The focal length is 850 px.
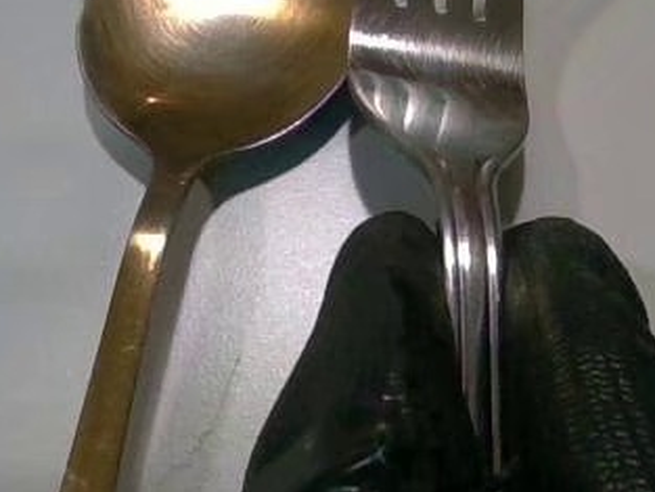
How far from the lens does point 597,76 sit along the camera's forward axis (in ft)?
0.41

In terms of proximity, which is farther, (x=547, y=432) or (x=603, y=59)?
(x=603, y=59)

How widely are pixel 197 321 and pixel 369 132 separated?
0.116 feet

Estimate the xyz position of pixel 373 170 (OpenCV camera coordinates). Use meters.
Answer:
(0.007, -0.011, 0.119)

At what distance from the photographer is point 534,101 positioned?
0.12 meters

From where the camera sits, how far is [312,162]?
0.397ft

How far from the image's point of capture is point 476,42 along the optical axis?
111 millimetres

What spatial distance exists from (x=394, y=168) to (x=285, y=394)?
5.2 cm

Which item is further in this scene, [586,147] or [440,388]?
[586,147]

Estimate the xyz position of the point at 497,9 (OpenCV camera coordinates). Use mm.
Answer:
(23, -33, 114)

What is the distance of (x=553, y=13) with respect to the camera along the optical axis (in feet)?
0.42

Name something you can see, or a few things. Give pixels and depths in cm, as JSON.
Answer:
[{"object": "gold spoon", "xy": [201, 15], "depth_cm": 12.1}, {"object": "silver fork", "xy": [455, 15], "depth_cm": 11.3}]

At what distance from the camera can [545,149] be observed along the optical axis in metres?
0.12

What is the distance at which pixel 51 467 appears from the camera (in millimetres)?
104

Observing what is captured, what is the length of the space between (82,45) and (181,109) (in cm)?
1.7

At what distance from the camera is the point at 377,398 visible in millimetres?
67

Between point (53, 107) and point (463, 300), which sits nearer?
point (463, 300)
